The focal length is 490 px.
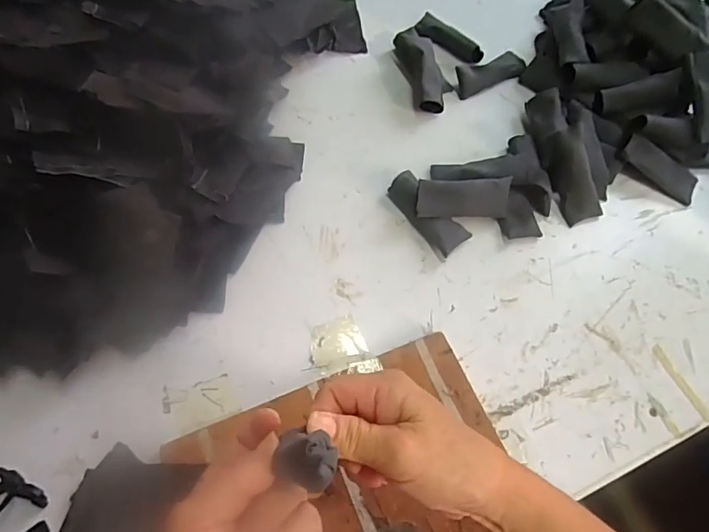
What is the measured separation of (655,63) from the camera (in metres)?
0.596

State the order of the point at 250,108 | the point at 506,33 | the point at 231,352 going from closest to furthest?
the point at 231,352, the point at 250,108, the point at 506,33

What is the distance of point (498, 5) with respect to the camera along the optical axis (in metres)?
0.725

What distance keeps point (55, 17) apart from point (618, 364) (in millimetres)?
631

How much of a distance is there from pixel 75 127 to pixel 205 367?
0.236 metres

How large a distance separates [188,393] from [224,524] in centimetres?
24.7

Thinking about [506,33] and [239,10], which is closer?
[239,10]

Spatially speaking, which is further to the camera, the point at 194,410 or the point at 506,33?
the point at 506,33

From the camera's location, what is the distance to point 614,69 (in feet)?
1.900

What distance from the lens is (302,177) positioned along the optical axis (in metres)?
0.573

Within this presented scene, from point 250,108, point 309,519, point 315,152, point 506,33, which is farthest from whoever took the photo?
point 506,33

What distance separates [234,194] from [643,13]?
1.689ft

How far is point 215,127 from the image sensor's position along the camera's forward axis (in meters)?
0.482

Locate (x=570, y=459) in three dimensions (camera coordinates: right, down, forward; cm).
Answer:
(19.5, 17.4, 44.6)

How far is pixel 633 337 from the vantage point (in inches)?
19.79

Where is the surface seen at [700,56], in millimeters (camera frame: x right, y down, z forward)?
(399, -241, 570)

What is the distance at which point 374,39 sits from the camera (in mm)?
690

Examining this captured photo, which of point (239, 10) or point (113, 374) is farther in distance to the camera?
point (239, 10)

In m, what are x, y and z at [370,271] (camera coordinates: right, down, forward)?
(0.017, 0.006, 0.521)

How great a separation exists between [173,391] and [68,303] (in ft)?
0.387

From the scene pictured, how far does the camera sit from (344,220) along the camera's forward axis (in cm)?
55.1

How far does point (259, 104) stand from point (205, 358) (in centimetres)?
27.5

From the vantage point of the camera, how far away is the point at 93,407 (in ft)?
1.457
